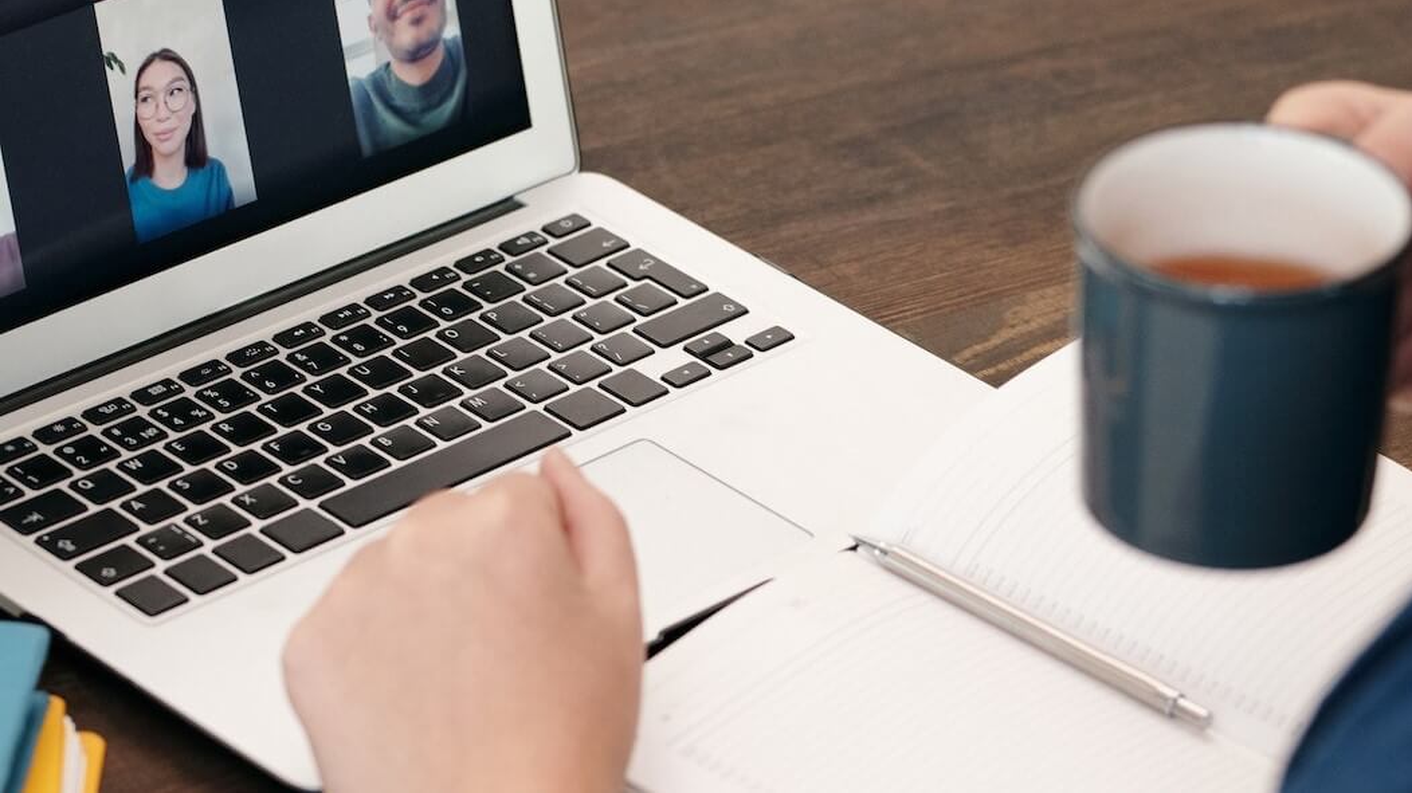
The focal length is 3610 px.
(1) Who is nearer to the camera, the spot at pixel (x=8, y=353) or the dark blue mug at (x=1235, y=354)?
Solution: The dark blue mug at (x=1235, y=354) is in front.
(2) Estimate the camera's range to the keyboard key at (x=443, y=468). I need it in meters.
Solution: Approximately 1.134 meters.
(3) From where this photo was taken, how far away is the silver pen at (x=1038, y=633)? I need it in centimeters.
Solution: Around 106.4 centimeters.
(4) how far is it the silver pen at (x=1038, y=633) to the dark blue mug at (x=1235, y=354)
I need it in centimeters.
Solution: About 17.1 centimeters, straight-line.
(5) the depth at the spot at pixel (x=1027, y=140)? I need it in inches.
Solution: About 53.7 inches.
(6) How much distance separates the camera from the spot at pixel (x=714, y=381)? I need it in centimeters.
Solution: It's about 118.9 centimeters away.
